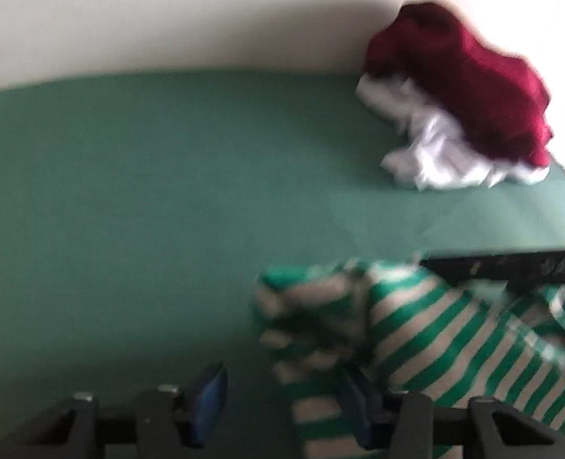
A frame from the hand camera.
[request] Find out if point [508, 18] is farther than 23 centimeters from the camera
[reply] Yes.
[request] what is distance of point [329, 29] to the camera
Report lengths in centimeters. Just the number.
[reply] 44.0
[request] How far are point [147, 6] and point [162, 298] from each other? Report lengths in centimeters. Just the number.
[reply] 32.3
[request] Does point [147, 6] appear closer to the camera than point [238, 367] in this picture?
[reply] No.
[request] Work out how much farther point [8, 53] lies from the camera than point [148, 440] does. Report lengths in centimeters. Just the number.
[reply] 24.6
